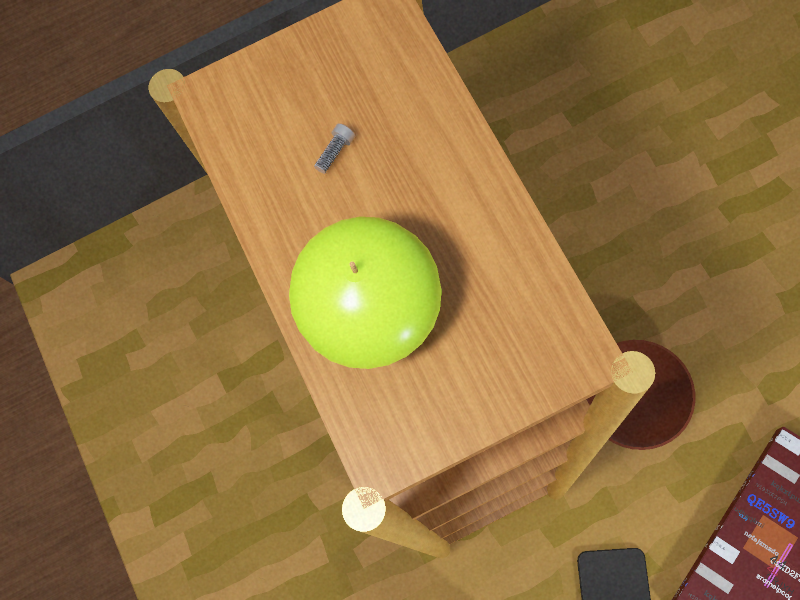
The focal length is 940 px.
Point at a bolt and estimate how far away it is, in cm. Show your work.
Location: (334, 147)
Edge pixels: (316, 169), (348, 127)
Apparent size = sqrt((348 - 316)**2 + (169 - 127)**2) = 53 px
Real size ~ 2.9 cm
Depth = focal length * real size / apparent size = 940 * 2.9 / 53 = 51.4 cm
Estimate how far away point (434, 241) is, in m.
0.505
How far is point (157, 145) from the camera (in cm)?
116.0
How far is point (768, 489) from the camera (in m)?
1.062
